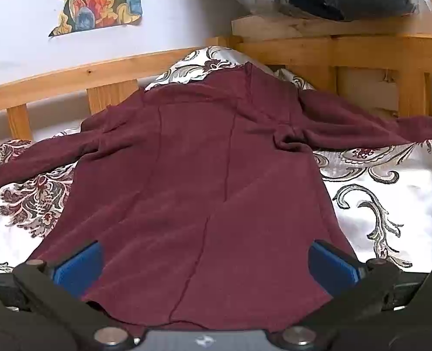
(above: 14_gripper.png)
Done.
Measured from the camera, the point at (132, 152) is 490 mm away.
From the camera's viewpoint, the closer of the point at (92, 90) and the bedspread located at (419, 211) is the bedspread located at (419, 211).
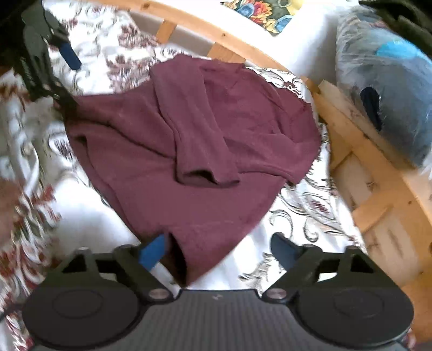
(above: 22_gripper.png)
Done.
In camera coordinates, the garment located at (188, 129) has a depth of 310 mm.
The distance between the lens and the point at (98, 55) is 347 mm.
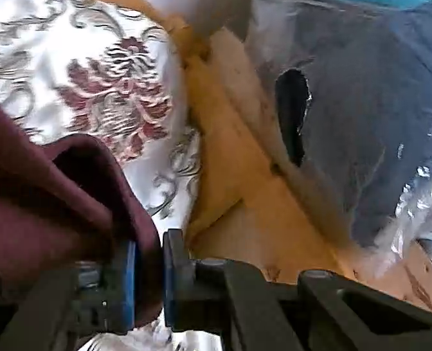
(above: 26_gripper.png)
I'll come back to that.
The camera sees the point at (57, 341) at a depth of 67 mm.
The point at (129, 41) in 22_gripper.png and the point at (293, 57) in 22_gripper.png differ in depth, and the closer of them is the point at (129, 41) in 22_gripper.png.
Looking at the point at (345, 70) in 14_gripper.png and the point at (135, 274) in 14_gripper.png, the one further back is the point at (345, 70) in 14_gripper.png.
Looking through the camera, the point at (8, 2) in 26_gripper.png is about 550 mm away.
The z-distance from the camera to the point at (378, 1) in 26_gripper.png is 488 mm.
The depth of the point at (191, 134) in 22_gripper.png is 303 mm.
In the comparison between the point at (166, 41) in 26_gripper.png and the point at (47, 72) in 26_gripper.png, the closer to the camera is the point at (47, 72) in 26_gripper.png.
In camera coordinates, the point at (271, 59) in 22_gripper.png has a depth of 558 mm.
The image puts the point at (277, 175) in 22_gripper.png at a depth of 306 mm.
